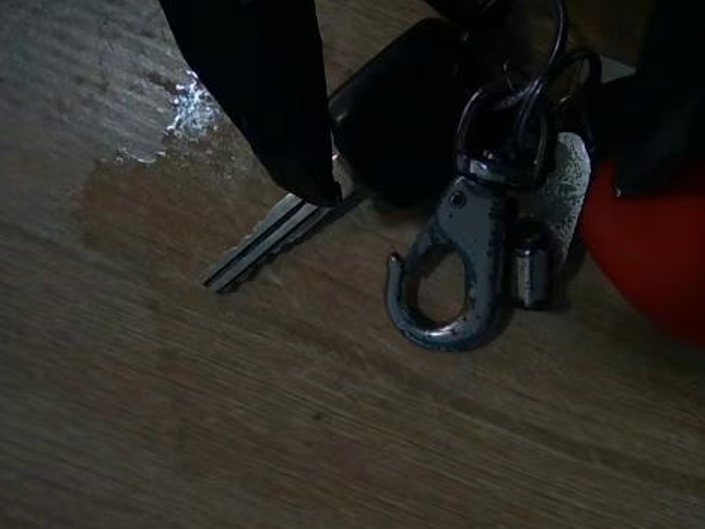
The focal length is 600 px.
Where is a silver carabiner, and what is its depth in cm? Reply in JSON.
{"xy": [469, 220], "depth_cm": 11.5}
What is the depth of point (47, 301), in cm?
13.6
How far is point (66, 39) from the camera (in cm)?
13.2
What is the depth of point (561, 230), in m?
0.116
